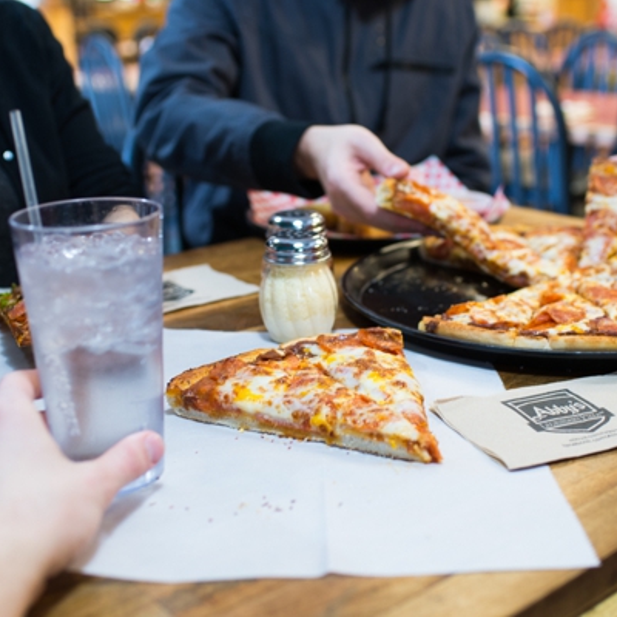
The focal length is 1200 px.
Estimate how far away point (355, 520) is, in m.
0.652
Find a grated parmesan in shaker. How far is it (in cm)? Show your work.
Position in the image: (298, 286)
Endpoints: (296, 232), (298, 338)
Span in pixels = √((298 − 296)² + (338 − 232)²) = 106 px
Physical span ≈ 7.9 cm
Depth = focal length × physical span / span in pixels = 1200 × 7.9 / 106 = 89.4 cm
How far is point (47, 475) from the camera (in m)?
0.606
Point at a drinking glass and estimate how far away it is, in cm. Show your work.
Position in the image: (96, 318)
Endpoints: (84, 201), (127, 491)
Span in pixels = √((127 − 84)² + (491 − 201)²) = 293 px
Physical span ≈ 15.8 cm
Depth = focal length × physical span / span in pixels = 1200 × 15.8 / 293 = 64.7 cm
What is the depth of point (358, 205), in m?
1.090
